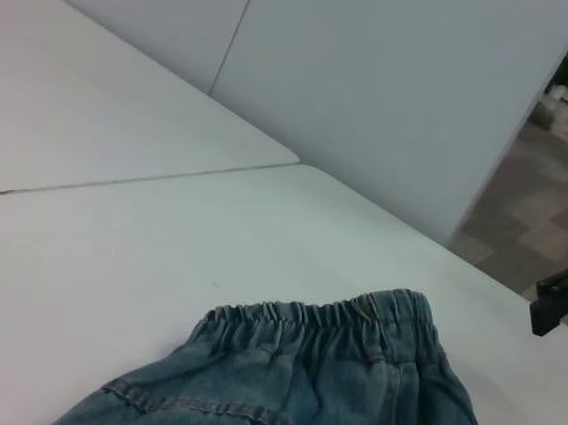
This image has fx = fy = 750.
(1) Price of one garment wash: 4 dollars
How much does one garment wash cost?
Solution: 4 dollars
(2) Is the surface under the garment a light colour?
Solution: Yes, the surface is white or very pale.
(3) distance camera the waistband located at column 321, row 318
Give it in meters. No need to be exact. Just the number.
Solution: 0.45
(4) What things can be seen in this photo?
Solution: A blue denim garment with a gathered edge, a white tabletop, a pale upright panel, part of the floor and a black tip at the right edge.
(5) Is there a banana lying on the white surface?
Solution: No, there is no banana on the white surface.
